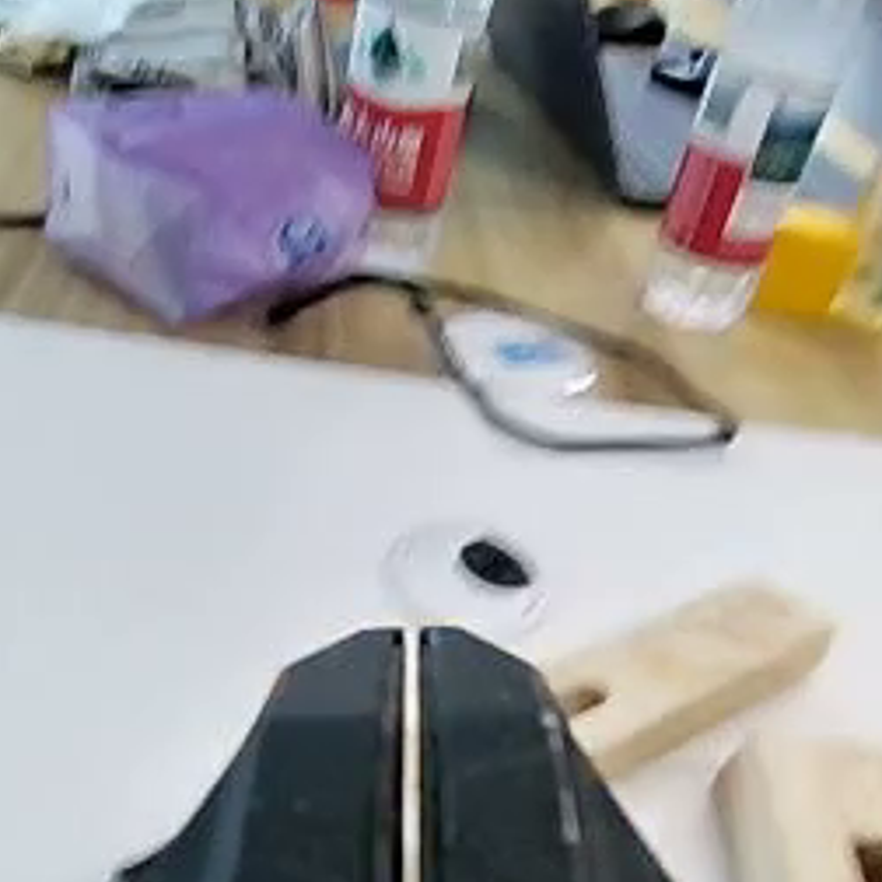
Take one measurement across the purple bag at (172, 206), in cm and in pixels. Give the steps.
True size ≈ 15.3 cm
Edges: (50, 206), (372, 206)
Size in the image = 372 - 50 = 322 px
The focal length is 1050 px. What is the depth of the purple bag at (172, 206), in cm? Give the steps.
Distance = focal length * true size / size in the image = 1050 * 15.3 / 322 = 49.9 cm
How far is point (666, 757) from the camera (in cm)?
32.1
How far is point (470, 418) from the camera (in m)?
0.436
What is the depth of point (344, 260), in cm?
52.4
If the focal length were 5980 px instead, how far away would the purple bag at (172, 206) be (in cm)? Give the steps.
Distance = focal length * true size / size in the image = 5980 * 15.3 / 322 = 284.1 cm
